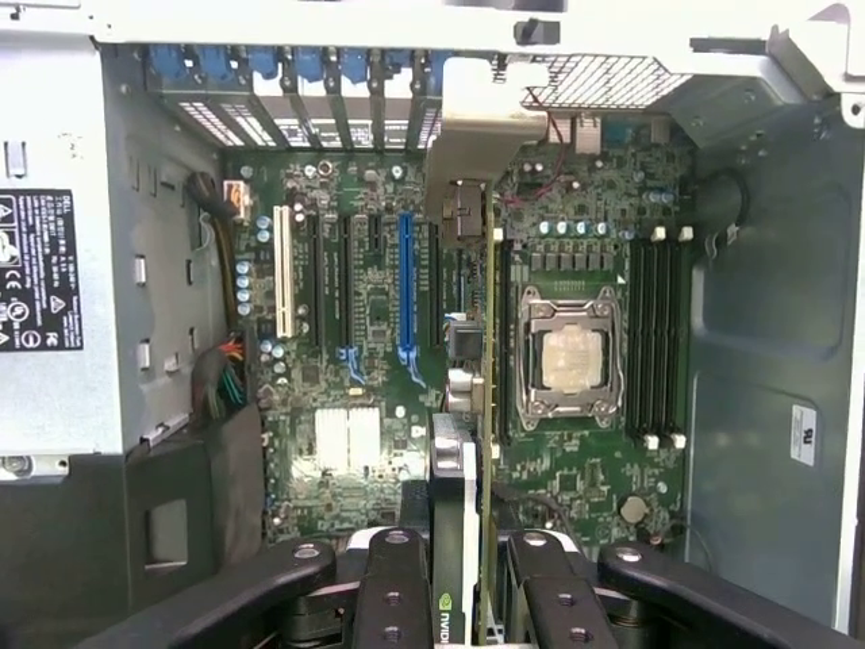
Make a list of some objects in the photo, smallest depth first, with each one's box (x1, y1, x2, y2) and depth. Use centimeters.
- white pci slot: [273, 206, 295, 338], 34.4 cm
- black ram slot: [307, 215, 324, 349], 35.9 cm
- green motherboard: [227, 123, 692, 548], 36.2 cm
- black ram slot: [338, 215, 353, 347], 36.2 cm
- blue pcie slot: [397, 212, 426, 388], 36.4 cm
- black ram slot: [427, 223, 443, 347], 36.8 cm
- silver cpu socket: [515, 285, 623, 430], 37.5 cm
- black ram slot: [496, 239, 512, 445], 37.6 cm
- black ram slot: [639, 243, 657, 434], 37.6 cm
- black ram slot: [654, 242, 673, 433], 37.9 cm
- black ram slot: [666, 245, 688, 433], 38.0 cm
- black ram slot: [626, 242, 643, 435], 38.4 cm
- black ram slot: [647, 243, 665, 434], 38.5 cm

